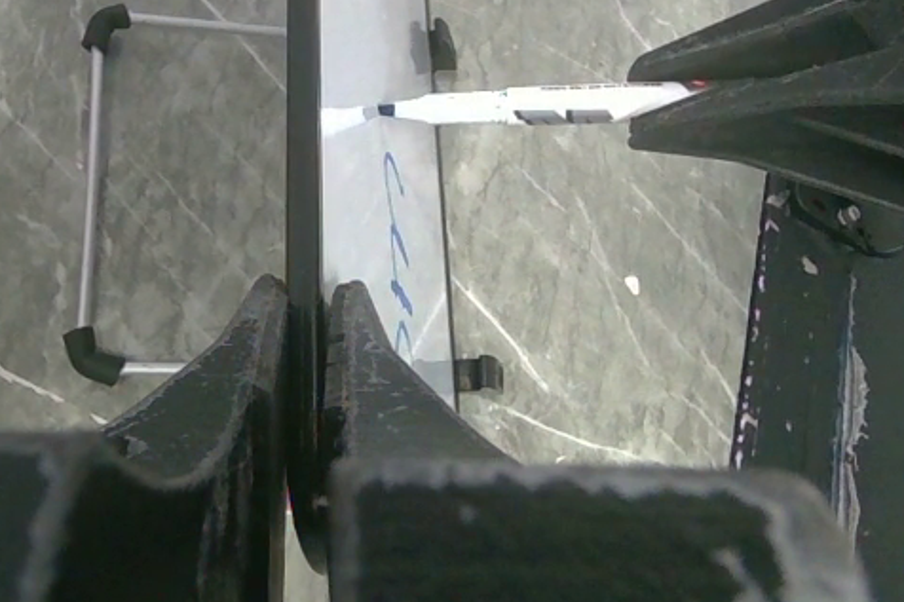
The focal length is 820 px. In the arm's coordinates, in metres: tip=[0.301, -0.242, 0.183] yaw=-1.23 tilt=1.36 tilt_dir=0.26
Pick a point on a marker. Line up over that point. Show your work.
Marker: at (593, 103)
Spot straight below the gripper: (164, 449)
Gap right in the picture ≈ 0.074 m
Gap up in the picture ≈ 0.065 m
Picture right, in the arm's axes = (cos(yaw), sin(yaw)) = (cos(-1.23), sin(-1.23)) = (0.334, -0.942)
Picture up, in the arm's axes = (-sin(yaw), cos(yaw)) = (0.942, 0.334)
Move = gap right * picture right + gap up * picture up = 0.074 * (0.334, -0.942) + 0.065 * (0.942, 0.334) = (0.086, -0.048) m
New position = tip + move = (0.301, -0.242) + (0.086, -0.048) = (0.387, -0.290) m
Distance to move = sqrt(0.086^2 + (-0.048)^2) = 0.098 m
Lined up to begin with (within 0.02 m)? 0.098 >= 0.02, so no
